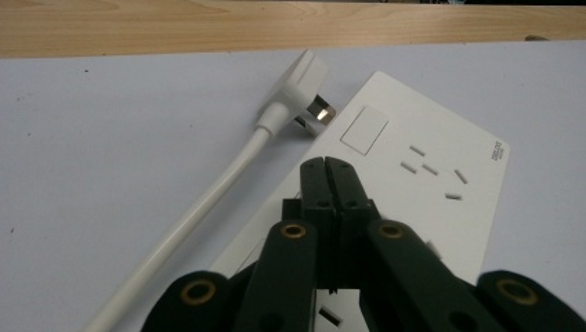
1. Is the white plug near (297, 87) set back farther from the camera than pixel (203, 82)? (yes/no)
no
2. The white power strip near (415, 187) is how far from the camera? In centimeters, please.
About 13.3 cm.
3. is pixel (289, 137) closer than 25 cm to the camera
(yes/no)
yes
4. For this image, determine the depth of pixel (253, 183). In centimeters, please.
It's about 15.0 cm away.
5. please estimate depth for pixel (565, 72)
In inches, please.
That's 10.4 in.
